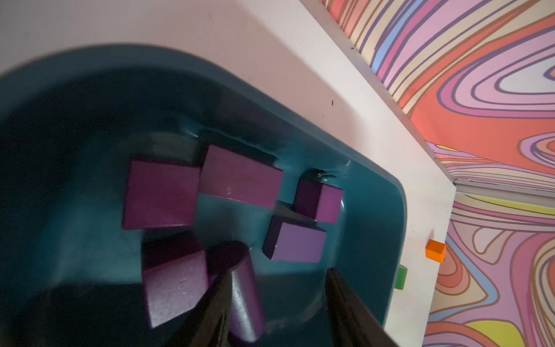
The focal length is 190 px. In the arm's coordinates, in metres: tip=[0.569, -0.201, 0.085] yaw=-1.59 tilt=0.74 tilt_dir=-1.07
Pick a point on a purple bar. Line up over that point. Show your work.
Purple bar: at (236, 178)
Going straight down, the gripper lands at: (241, 247)
Error right in the image: about 0.001 m
Error up in the image: about 0.041 m
Image right, in the arm's axes = (cos(yaw), sin(yaw)) = (cos(-1.59), sin(-1.59)) = (-0.019, -1.000)
Image up, in the arm's axes = (-sin(yaw), cos(yaw)) = (1.000, -0.019)
Move = error right * image right + error up * image up = 0.001 * (-0.019, -1.000) + 0.041 * (1.000, -0.019) = (0.041, -0.002) m
Goal = tip + move = (0.569, -0.201) + (0.041, -0.002) = (0.610, -0.203) m
Length of the move = sqrt(0.041^2 + (-0.002)^2) = 0.041 m
Already lined up (within 0.02 m)? 0.041 >= 0.02, so no
